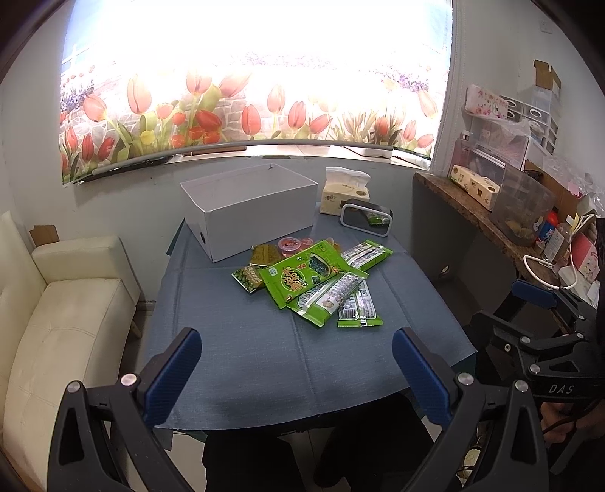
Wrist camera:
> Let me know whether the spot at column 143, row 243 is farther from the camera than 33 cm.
Yes.
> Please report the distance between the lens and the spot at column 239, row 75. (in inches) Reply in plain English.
In camera coordinates, the spot at column 239, row 75 has a depth of 19.8 in.
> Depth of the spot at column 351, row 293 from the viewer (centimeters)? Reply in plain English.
From where the picture was taken, the spot at column 351, row 293 is about 41.7 cm away.
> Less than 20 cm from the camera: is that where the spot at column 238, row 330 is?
No.
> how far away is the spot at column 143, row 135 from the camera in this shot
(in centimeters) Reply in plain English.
The distance between the lens and the spot at column 143, row 135 is 52.5 cm.
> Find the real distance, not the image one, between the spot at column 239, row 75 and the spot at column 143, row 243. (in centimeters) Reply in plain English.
The segment joining the spot at column 239, row 75 and the spot at column 143, row 243 has a length of 73.4 cm.
